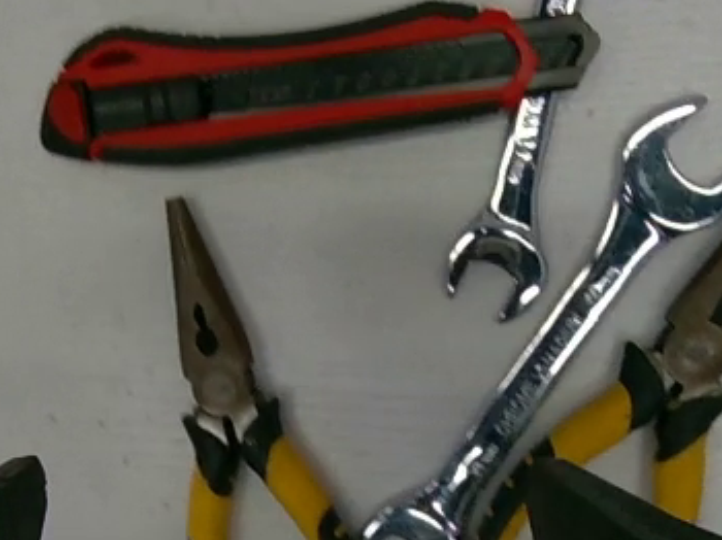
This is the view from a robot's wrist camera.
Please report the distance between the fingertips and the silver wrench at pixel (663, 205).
My estimate: 14.5 centimeters.

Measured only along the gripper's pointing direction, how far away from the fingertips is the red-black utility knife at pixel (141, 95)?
I'd say 12.9 centimeters.

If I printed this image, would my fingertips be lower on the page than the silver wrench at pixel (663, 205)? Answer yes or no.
Yes.

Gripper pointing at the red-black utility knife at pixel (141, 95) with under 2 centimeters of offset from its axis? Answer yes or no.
No

